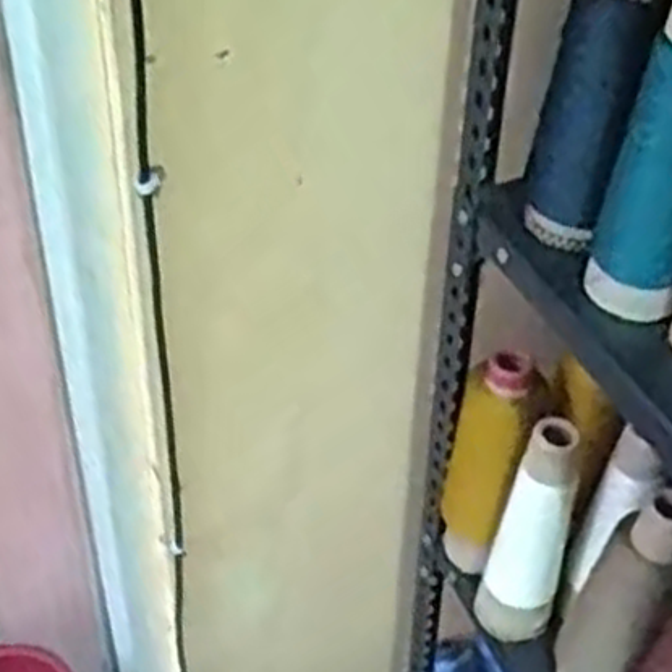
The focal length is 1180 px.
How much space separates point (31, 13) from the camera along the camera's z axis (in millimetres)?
778

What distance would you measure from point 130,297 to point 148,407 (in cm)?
10.7

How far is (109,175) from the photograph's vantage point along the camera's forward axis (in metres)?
0.832

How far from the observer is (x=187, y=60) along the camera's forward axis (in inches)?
31.10

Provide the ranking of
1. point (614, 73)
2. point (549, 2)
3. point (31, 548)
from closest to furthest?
point (614, 73) < point (549, 2) < point (31, 548)

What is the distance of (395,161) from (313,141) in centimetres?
7.5

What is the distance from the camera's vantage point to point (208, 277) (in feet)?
3.049

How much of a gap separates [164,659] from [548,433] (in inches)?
20.31

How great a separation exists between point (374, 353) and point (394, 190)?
172 mm

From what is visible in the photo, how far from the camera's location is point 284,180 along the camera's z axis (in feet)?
2.855

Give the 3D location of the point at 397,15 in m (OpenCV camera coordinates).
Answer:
(0.042, -0.220, 0.814)

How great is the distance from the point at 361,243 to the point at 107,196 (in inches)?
8.21

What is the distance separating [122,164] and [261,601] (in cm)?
51.3

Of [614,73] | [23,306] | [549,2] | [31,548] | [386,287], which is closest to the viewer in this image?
[614,73]

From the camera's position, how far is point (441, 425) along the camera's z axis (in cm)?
101.1

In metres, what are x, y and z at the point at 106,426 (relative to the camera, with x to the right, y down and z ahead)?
(-0.195, 0.077, 0.995)

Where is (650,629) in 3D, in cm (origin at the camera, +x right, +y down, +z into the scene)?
(23.2, 21.7, 87.2)

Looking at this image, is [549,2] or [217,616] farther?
[217,616]

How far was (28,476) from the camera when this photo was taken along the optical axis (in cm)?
121.7

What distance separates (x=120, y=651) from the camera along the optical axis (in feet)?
3.924

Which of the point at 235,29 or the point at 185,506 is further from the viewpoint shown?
the point at 185,506

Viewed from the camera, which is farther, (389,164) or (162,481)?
(162,481)

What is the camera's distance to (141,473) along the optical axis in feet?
3.319
